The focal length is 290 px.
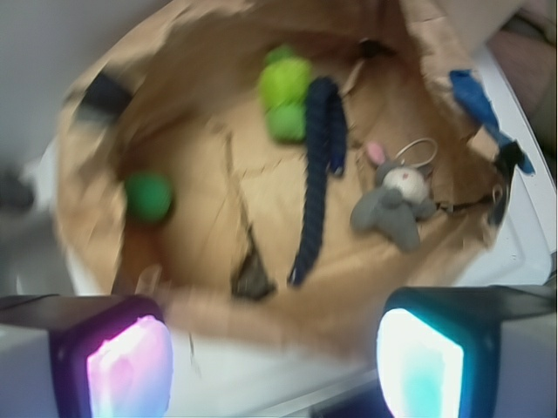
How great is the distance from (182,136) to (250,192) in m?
0.08

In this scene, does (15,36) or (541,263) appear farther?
(541,263)

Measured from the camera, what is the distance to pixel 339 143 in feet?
0.77

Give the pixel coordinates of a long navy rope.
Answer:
(318, 166)

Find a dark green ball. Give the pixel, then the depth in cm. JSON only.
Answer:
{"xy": [149, 196], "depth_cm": 23.5}

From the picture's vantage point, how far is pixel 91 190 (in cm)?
15.4

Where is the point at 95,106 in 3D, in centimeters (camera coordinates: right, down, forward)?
(-9.8, -6.2, 16.0)

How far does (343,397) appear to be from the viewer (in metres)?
0.23

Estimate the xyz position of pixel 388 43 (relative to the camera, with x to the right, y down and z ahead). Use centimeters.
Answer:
(9.5, -13.2, 21.4)

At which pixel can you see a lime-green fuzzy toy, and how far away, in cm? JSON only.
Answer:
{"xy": [287, 97], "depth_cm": 22.0}

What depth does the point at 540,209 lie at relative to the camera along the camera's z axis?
23.6 cm

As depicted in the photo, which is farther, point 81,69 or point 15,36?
point 81,69

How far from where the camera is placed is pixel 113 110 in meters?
0.17

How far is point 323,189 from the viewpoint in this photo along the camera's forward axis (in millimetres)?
232

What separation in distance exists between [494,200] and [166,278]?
0.23 metres

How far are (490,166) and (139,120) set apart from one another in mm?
253

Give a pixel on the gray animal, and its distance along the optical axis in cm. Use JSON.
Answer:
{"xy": [394, 205], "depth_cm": 20.2}

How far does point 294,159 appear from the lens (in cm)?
25.2

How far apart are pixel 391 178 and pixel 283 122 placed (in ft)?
0.30

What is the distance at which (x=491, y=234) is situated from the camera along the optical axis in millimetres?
119
